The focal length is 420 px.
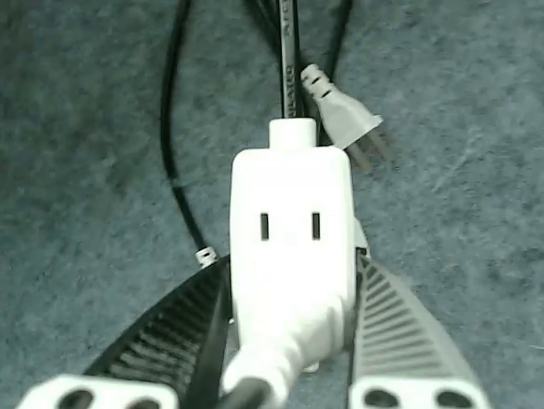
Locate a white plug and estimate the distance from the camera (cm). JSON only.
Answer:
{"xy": [267, 366], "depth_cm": 8.5}

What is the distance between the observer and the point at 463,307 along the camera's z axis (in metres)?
0.203

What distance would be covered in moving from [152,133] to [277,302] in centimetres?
13.8

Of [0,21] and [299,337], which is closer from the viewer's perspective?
[299,337]

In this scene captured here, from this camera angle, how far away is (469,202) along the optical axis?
19.3 cm

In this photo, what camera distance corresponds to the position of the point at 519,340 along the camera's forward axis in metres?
0.201

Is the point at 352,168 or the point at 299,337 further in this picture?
the point at 352,168

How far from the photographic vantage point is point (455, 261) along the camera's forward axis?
0.199 m

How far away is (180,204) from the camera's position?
0.699 feet

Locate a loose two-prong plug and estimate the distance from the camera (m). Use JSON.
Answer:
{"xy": [345, 121], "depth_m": 0.178}

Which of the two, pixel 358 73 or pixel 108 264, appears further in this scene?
pixel 108 264

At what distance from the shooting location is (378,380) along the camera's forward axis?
0.255 ft

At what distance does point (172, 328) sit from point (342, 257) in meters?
0.043

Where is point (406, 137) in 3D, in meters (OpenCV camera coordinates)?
(0.061, -0.030, 0.193)

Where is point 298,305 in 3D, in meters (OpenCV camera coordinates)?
(0.006, 0.025, 0.103)

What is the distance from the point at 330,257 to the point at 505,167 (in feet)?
0.414

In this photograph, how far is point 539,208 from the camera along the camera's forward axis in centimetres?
18.9

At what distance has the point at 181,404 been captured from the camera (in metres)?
0.076

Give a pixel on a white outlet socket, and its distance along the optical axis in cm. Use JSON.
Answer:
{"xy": [290, 211], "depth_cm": 10.5}

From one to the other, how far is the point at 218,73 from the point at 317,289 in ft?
0.437
